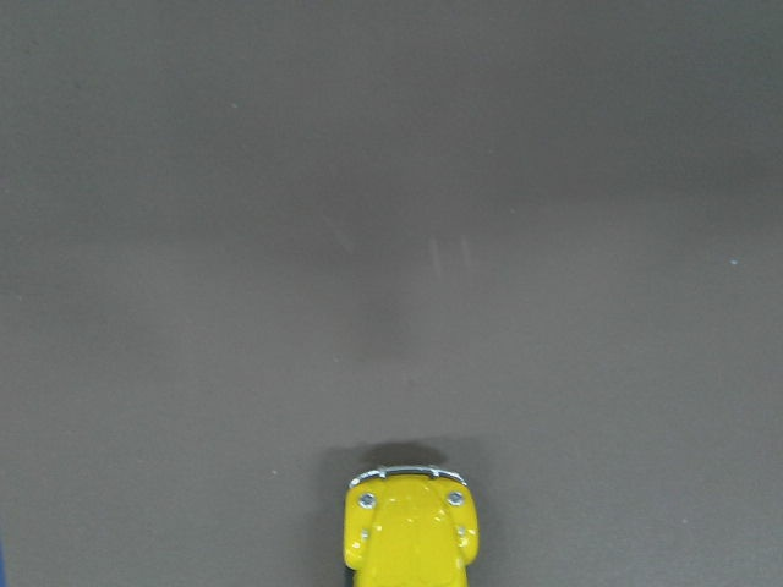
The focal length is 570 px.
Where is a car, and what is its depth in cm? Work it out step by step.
Position in the image: (411, 531)
Opposite edges: (343, 525), (478, 525)
Span in the image = 478 − 343 = 135 px
Real span ≈ 4.8 cm
Distance = focal length × real span / span in the image = 570 × 4.8 / 135 = 20.3 cm
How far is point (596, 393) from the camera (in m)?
0.23
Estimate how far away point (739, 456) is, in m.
0.23
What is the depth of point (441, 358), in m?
0.22
